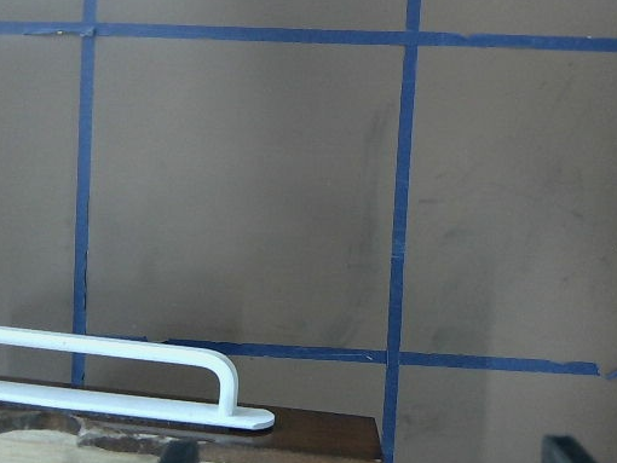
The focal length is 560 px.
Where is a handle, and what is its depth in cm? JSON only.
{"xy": [226, 414], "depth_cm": 28.3}
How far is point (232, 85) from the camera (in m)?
0.42
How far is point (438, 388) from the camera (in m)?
0.43
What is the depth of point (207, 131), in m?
0.42
